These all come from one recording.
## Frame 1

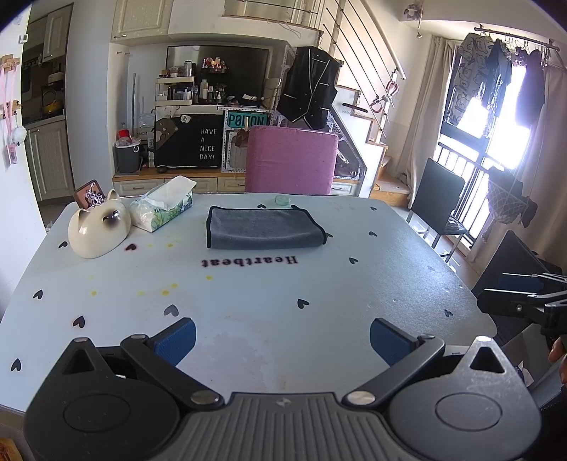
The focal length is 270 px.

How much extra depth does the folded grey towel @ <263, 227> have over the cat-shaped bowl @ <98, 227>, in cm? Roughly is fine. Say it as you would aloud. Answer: twenty-one centimetres
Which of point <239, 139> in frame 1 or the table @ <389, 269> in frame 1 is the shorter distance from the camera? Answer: the table @ <389, 269> in frame 1
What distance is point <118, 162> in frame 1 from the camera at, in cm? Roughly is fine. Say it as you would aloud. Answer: one hundred ninety-seven centimetres
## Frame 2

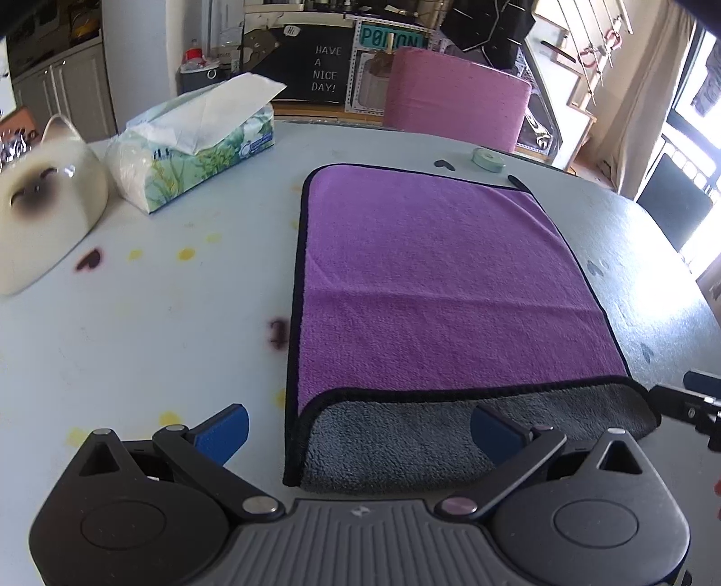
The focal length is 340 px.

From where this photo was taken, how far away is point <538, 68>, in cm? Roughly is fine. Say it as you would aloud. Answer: one hundred twenty-eight centimetres
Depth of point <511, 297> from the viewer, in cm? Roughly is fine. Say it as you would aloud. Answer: twenty-six centimetres
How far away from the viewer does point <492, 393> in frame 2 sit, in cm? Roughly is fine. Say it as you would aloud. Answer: twenty centimetres
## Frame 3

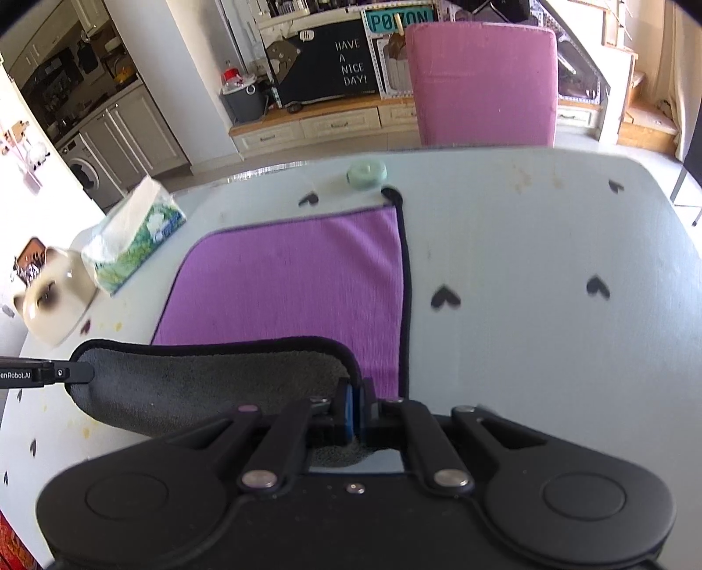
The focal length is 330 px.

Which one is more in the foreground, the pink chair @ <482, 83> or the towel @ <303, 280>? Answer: the towel
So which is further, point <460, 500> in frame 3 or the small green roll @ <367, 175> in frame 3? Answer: the small green roll @ <367, 175> in frame 3
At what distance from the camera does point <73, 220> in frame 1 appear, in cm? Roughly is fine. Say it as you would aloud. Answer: forty-six centimetres
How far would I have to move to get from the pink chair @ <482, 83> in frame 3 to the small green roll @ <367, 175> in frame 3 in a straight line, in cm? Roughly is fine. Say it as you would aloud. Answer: one hundred thirty-six centimetres
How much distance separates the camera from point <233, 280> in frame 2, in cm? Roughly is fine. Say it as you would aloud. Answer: twenty-three centimetres
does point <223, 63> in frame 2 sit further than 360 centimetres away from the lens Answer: no
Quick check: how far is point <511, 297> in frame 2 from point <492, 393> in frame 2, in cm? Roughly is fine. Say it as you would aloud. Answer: ten centimetres
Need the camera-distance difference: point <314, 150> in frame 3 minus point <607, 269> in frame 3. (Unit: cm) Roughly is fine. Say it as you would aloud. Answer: one hundred sixty centimetres
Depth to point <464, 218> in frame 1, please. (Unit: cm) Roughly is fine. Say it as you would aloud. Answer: two hundred forty centimetres
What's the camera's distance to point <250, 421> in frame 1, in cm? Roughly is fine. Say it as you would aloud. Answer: five centimetres
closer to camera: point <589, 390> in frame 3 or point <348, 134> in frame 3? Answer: point <589, 390> in frame 3
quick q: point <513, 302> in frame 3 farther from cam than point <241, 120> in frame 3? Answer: no
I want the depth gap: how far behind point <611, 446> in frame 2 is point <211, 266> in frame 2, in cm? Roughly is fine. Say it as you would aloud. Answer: seventeen centimetres
